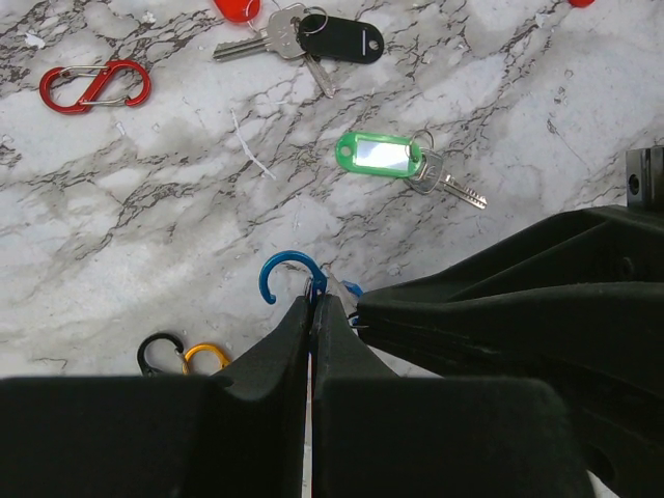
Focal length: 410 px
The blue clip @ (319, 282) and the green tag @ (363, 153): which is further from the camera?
The green tag
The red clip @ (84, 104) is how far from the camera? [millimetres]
Approximately 196 mm
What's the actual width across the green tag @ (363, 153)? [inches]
Approximately 0.9 in
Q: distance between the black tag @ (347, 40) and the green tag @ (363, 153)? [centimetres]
Approximately 6.1 cm
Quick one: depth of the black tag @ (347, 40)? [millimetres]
Approximately 220 mm
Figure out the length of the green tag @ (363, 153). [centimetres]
Approximately 4.8 cm
